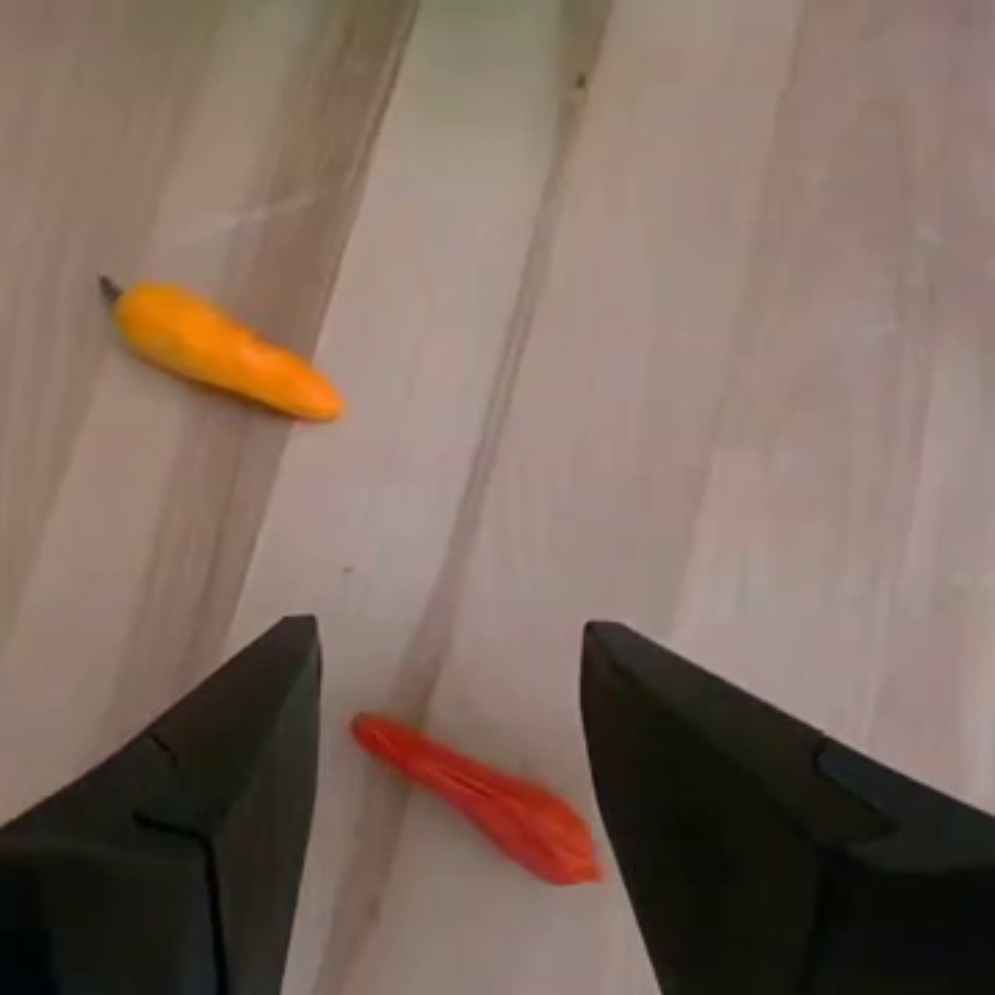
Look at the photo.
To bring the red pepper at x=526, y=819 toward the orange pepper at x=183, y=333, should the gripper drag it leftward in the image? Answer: Yes
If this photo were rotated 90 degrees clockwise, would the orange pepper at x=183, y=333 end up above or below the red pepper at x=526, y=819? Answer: Above
